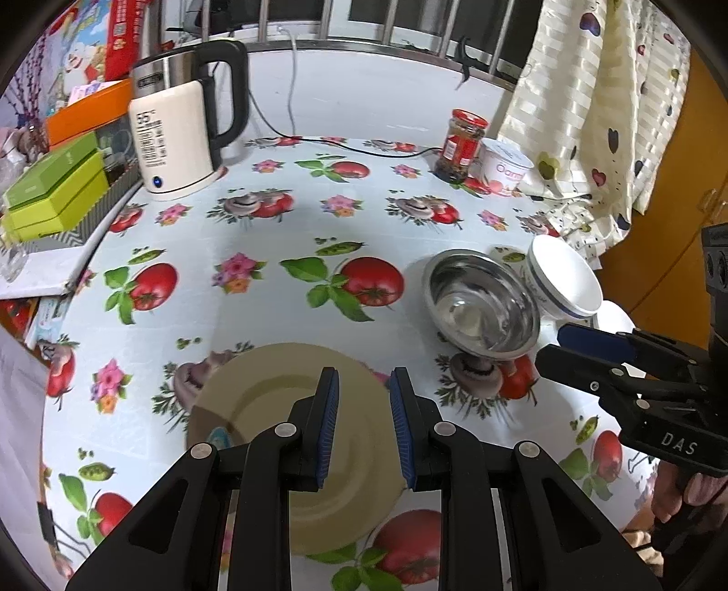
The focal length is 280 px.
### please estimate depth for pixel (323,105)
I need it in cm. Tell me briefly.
It's roughly 54.0 cm from the lens.

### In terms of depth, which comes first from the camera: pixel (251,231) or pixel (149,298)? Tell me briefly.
Pixel (149,298) is the nearer one.

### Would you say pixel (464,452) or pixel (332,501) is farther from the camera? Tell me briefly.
The farther one is pixel (332,501).

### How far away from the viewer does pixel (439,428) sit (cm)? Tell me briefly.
Estimated at 7.8 cm.

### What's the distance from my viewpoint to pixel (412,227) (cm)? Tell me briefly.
Maybe 35.7 cm.

